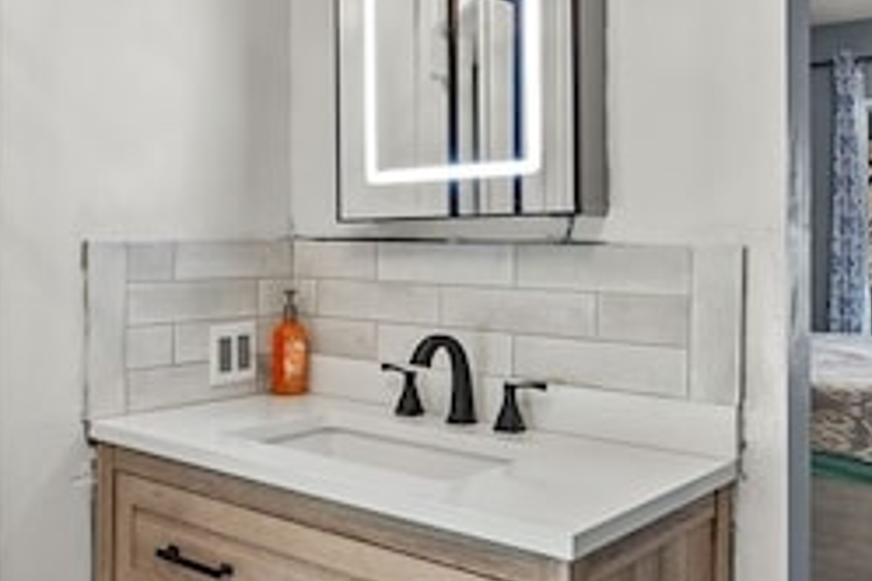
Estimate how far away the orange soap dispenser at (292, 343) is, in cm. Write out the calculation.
Edges: (291, 289), (286, 397)
Physical size: about 23.5 cm
Size in the image = sqrt((291 - 286)^2 + (397 - 289)^2) = 108 px
Focal length: about 980 px
Depth = focal length * physical size / size in the image = 980 * 23.5 / 108 = 213.2 cm
